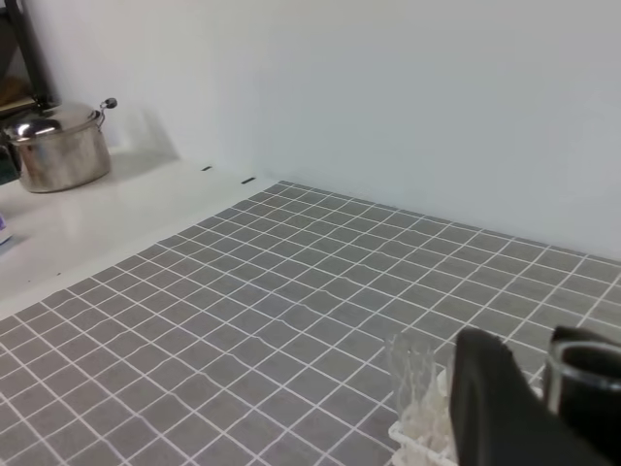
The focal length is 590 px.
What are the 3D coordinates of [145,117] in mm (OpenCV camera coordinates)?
(-354, -300, 1353)

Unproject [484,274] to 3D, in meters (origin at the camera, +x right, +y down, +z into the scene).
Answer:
(0.228, 0.031, 0.731)

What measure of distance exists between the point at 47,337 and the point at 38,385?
94mm

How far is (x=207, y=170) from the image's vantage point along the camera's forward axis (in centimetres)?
122.8

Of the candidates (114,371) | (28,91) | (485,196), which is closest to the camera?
(114,371)

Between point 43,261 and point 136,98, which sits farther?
point 136,98

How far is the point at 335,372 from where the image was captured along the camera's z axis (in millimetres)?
600

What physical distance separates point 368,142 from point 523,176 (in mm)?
248

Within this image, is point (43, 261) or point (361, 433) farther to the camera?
point (43, 261)

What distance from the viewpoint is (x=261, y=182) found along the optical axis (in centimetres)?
112.1

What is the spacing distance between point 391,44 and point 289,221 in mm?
304

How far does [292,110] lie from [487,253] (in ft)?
1.388

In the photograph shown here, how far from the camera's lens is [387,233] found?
2.818ft

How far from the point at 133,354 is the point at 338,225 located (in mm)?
374

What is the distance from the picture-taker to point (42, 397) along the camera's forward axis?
619 millimetres

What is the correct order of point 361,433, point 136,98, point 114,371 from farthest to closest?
point 136,98 → point 114,371 → point 361,433

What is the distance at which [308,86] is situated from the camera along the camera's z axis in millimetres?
955

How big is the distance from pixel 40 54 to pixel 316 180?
0.986m

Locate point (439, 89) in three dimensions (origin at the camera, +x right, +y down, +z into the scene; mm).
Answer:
(186, -213, 792)

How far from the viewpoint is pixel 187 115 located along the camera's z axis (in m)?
1.233

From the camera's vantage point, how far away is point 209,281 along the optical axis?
31.43 inches

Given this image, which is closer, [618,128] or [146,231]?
[618,128]

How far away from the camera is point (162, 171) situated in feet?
4.120
